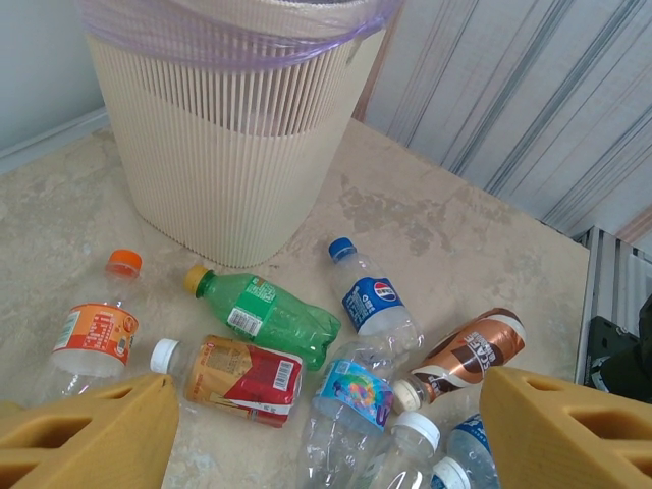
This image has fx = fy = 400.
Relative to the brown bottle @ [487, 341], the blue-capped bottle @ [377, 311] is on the left in the image.
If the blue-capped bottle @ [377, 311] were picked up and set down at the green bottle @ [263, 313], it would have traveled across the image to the left.
